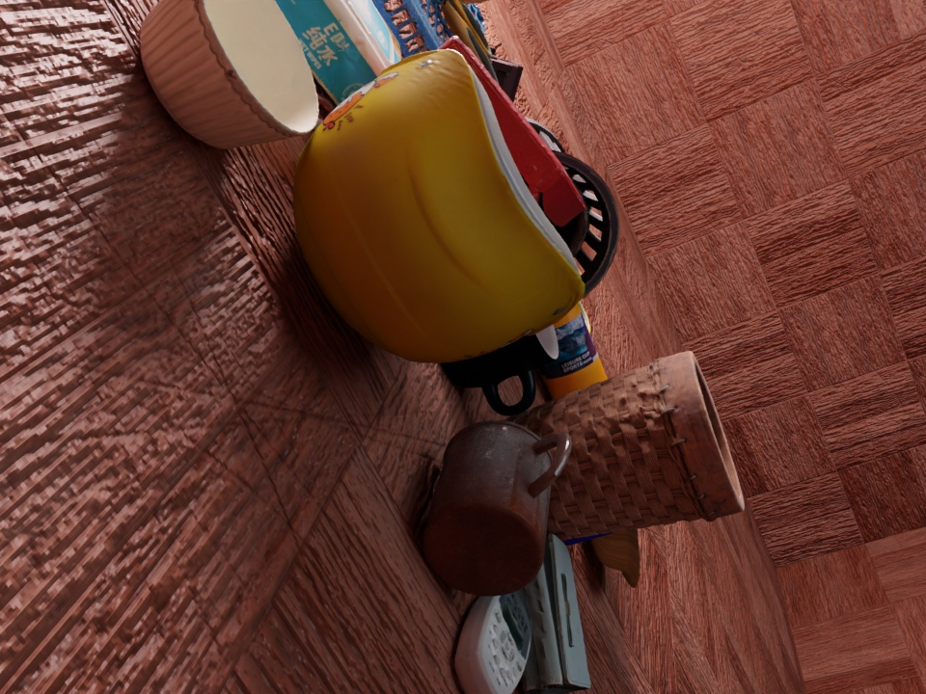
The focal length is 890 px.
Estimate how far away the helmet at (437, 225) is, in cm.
61.9
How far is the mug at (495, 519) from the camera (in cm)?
66.1
